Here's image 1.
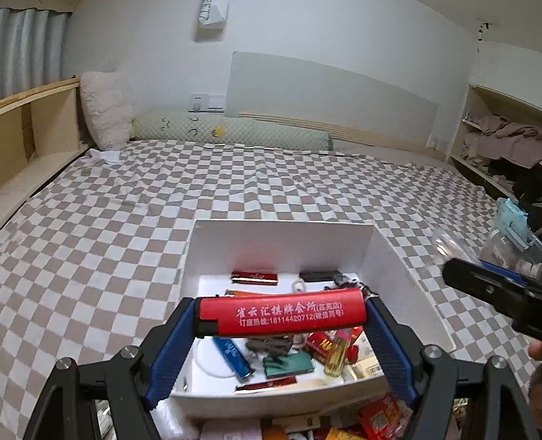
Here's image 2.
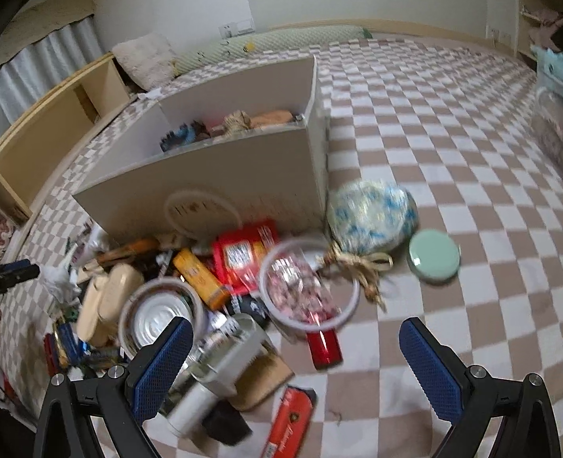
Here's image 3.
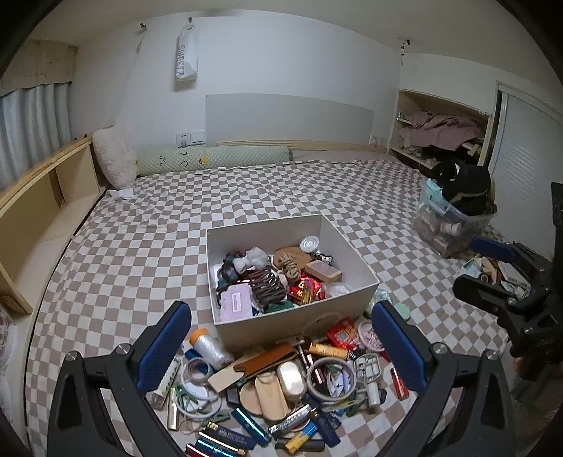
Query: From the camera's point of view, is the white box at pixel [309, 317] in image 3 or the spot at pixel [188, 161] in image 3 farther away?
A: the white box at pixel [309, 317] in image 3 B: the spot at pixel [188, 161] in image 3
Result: B
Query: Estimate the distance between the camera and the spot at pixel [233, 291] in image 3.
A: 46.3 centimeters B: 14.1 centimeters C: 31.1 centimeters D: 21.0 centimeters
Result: A
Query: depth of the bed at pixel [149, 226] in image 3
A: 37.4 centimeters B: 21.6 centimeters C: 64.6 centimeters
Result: C
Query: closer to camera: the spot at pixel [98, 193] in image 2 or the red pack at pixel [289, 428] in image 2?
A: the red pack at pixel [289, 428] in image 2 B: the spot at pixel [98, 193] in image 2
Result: A
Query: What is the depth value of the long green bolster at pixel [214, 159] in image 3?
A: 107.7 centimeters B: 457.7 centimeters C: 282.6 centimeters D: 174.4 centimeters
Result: A
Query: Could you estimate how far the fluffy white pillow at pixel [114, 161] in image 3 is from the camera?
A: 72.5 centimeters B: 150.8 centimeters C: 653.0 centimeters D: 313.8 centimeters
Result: A
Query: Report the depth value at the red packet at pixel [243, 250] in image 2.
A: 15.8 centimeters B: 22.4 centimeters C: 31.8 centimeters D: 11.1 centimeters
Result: B
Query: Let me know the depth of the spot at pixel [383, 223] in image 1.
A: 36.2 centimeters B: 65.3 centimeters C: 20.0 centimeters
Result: B
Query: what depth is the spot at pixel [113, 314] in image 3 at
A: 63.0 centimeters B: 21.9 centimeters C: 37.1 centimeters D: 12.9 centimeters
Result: C
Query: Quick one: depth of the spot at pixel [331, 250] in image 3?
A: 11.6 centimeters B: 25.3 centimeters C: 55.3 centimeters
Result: C
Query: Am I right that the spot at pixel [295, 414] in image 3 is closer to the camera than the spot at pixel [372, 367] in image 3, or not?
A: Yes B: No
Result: A
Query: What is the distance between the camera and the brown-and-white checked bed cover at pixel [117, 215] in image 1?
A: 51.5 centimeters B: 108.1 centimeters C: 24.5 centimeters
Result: A
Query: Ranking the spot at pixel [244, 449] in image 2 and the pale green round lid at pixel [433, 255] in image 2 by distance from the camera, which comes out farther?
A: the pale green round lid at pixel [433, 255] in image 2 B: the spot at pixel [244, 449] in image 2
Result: A
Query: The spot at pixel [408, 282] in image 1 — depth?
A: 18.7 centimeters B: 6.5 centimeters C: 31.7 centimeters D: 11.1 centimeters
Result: C
